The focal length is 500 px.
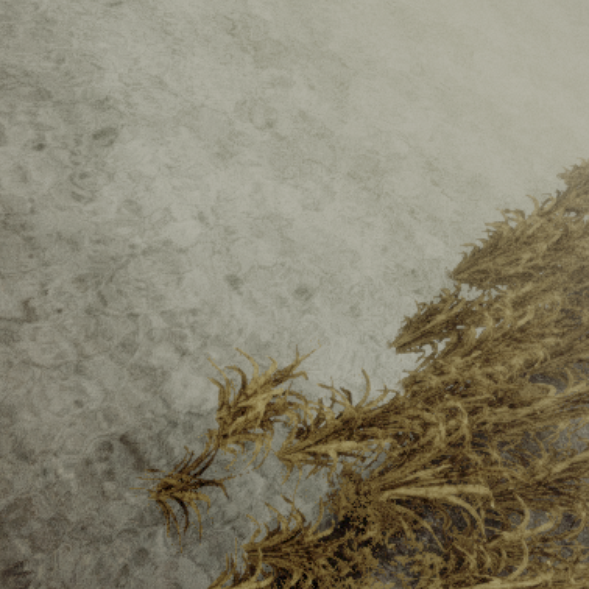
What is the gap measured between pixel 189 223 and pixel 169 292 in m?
1.07

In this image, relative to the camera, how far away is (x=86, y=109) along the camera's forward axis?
19.9 feet

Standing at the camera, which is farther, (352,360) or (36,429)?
(352,360)

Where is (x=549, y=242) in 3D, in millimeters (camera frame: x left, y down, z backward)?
(-3737, -764, -8261)

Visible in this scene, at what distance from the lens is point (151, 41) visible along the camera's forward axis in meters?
7.30

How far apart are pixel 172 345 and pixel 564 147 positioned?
42.1ft

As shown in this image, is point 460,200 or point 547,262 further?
point 460,200

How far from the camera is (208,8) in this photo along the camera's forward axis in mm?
8419

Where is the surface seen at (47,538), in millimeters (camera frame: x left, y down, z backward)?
(2086, 2063, -3869)

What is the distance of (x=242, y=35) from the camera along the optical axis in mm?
8641

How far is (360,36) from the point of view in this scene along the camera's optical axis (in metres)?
11.0

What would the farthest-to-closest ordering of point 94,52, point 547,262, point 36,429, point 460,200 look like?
point 460,200 → point 547,262 → point 94,52 → point 36,429

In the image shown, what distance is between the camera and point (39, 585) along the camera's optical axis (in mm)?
3701

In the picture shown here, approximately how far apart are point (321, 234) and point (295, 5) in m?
5.41

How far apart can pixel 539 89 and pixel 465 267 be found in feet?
31.3

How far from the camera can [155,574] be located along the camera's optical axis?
424cm

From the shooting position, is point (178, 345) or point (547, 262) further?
point (547, 262)

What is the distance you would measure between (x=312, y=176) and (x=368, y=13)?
5.86 m

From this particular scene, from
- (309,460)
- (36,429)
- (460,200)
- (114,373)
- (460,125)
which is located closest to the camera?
(36,429)

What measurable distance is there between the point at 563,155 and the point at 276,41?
8560 millimetres

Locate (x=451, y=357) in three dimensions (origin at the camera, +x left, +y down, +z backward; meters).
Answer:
(-1.81, 0.77, -6.33)

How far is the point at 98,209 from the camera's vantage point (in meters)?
5.54

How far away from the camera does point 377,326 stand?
733 cm
